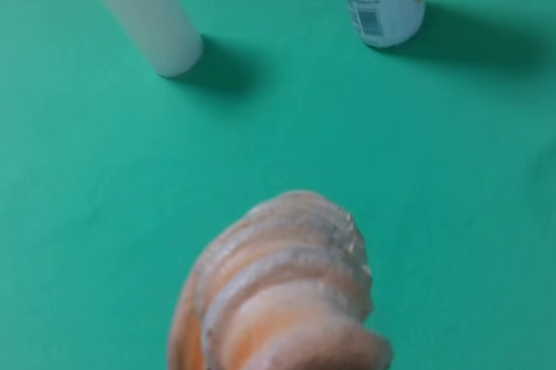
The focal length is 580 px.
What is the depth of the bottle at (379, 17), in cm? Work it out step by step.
Physical span ≈ 5.3 cm
Endpoints: (352, 17), (423, 17)
Span in pixels = 423 − 352 = 71 px
Distance from the camera = focal length × physical span / span in pixels = 580 × 5.3 / 71 = 43.3 cm
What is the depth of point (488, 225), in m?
0.343
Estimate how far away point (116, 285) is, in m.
0.421
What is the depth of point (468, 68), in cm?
40.8
